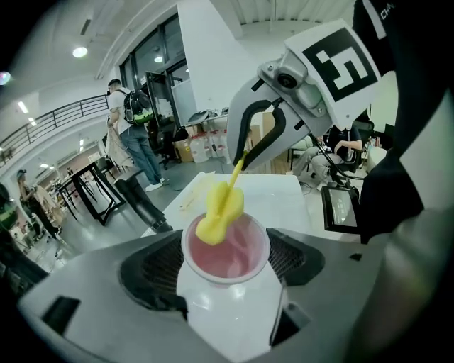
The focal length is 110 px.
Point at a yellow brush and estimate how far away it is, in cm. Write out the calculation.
Pixel: (224, 200)
Edges: (212, 188), (243, 209)
Span in the image = sqrt((243 - 212)**2 + (209 - 188)**2) = 37 px
True span ~ 3.1 cm
Distance from the camera = focal length * true span / span in the image = 110 * 3.1 / 37 = 9.2 cm
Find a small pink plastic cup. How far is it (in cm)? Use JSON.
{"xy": [245, 251], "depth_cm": 8.5}
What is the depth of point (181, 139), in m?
2.079
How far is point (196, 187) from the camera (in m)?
0.395
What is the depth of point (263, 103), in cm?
9.8
